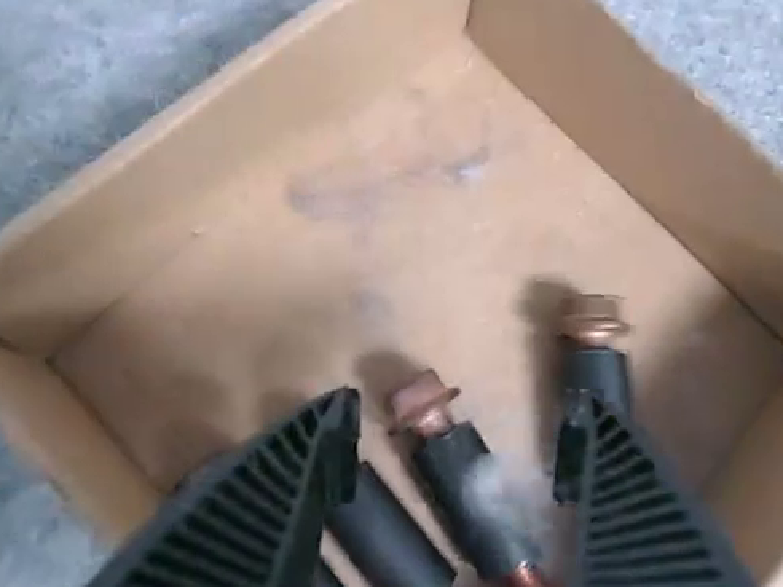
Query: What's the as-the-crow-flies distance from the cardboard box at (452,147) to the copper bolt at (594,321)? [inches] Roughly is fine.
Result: 3
